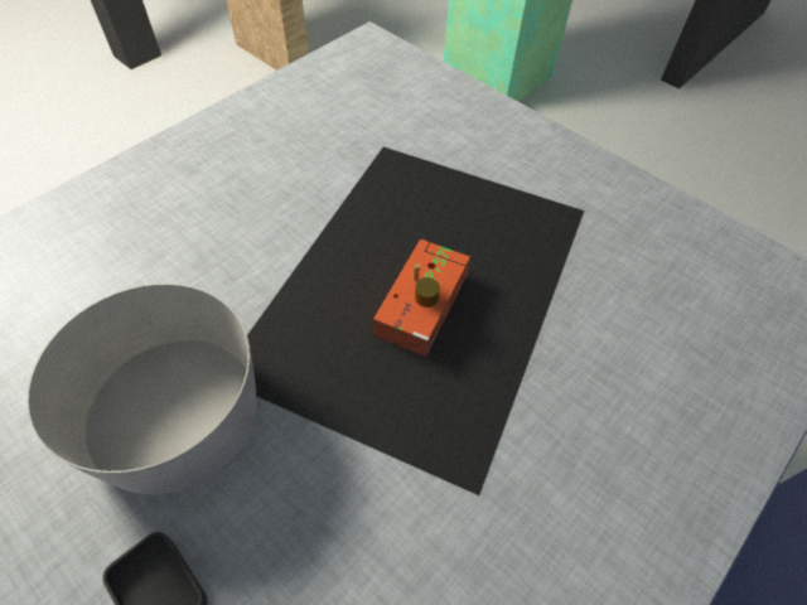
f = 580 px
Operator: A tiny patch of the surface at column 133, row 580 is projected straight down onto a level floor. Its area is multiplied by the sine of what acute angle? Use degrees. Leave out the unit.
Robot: 90
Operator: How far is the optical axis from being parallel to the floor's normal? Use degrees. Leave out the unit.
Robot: 35
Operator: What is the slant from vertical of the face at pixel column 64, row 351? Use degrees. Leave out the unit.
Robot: 5
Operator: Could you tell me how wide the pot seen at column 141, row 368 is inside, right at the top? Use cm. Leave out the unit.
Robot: 18
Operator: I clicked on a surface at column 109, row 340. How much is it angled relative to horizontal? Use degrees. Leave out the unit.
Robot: 83
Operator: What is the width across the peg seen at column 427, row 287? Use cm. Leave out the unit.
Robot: 3
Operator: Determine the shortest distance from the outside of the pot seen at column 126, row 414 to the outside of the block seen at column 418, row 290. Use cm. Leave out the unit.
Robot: 13
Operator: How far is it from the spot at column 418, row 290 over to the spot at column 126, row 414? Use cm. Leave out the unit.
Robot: 32
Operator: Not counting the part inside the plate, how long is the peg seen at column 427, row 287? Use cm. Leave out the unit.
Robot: 2
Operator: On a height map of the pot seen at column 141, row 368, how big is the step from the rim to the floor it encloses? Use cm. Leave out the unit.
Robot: 9
